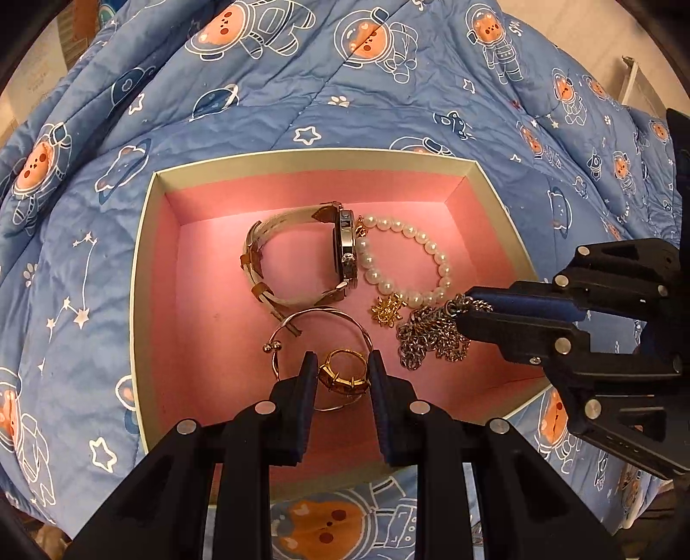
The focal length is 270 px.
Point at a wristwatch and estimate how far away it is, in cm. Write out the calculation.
Pixel: (331, 213)
Endpoints: (248, 278), (354, 241)
Apparent size = √((354 − 248)² + (278 − 241)²) = 112 px
True size ≈ 5.5 cm
Depth = focal length × true size / apparent size = 270 × 5.5 / 112 = 13.3 cm
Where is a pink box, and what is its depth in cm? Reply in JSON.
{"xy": [199, 329], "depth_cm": 12.5}
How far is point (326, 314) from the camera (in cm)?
14.3
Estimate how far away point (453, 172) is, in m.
0.16
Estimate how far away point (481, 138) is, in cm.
25.4
